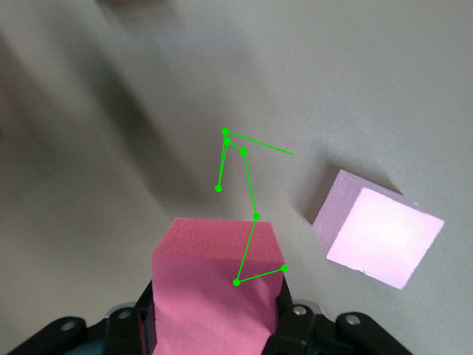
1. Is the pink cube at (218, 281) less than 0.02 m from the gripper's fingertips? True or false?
false
